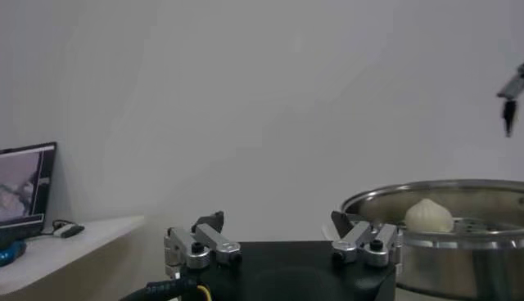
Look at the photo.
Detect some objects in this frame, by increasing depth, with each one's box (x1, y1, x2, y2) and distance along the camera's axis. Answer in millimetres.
1. metal steamer pot: [341, 180, 524, 300], 258 mm
2. black laptop: [0, 142, 56, 249], 687 mm

